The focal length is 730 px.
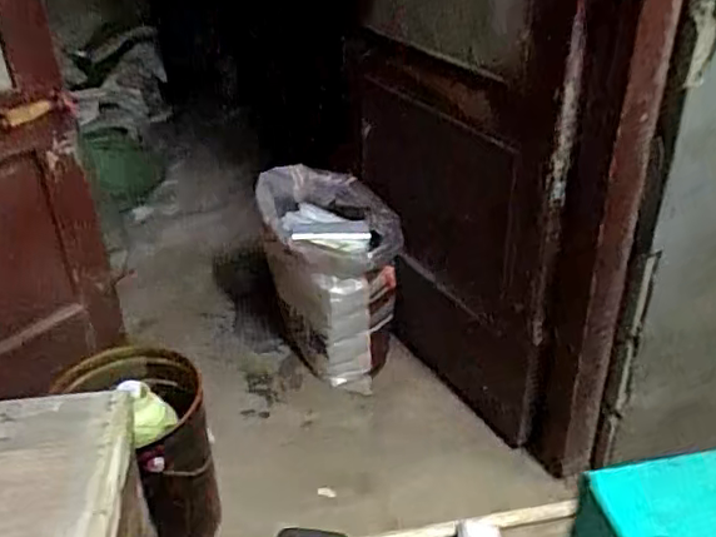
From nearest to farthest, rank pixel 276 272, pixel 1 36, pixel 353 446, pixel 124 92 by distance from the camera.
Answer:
pixel 1 36
pixel 353 446
pixel 276 272
pixel 124 92

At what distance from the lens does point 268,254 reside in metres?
1.806

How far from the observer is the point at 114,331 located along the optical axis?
1772 millimetres

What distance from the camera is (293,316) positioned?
1781 millimetres

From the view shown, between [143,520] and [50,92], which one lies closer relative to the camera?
[143,520]

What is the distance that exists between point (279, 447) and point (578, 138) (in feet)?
2.904

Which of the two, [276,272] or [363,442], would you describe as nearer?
[363,442]

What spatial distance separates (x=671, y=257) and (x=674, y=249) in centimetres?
1.4

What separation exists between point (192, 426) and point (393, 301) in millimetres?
592

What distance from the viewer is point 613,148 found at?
1184 millimetres

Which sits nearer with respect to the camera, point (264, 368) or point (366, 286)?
point (366, 286)

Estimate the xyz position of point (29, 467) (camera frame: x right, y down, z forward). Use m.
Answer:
(-0.415, 0.251, 0.907)

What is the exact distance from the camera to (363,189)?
1.779m

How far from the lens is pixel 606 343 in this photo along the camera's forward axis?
1360 millimetres

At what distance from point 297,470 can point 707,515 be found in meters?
1.291

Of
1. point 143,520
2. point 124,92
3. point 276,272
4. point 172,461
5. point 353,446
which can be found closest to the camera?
point 143,520

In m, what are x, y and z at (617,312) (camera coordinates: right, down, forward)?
(0.463, 0.078, 1.320)

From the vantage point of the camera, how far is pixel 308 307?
1.713 meters

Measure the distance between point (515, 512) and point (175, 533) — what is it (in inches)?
25.29

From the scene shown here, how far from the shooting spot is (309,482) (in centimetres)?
149.5

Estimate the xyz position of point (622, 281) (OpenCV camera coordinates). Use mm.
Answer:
(459, 22, 1285)

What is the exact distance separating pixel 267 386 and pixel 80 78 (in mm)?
1546

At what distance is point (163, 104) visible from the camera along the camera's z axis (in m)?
2.711
